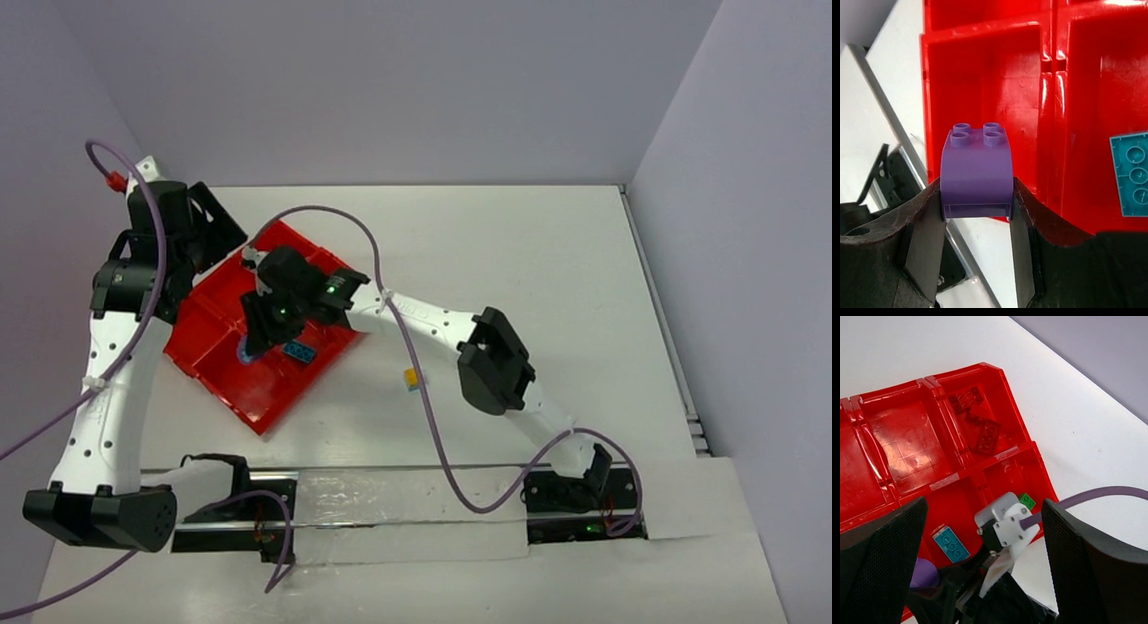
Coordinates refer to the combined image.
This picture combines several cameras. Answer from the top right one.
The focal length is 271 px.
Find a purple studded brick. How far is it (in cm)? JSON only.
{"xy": [977, 167], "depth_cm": 12.5}
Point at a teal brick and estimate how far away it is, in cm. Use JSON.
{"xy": [1140, 174], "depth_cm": 20.0}
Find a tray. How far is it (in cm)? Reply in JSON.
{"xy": [990, 68], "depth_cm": 27.7}
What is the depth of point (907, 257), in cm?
7.4
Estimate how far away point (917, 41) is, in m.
0.349
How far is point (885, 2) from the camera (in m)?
0.402
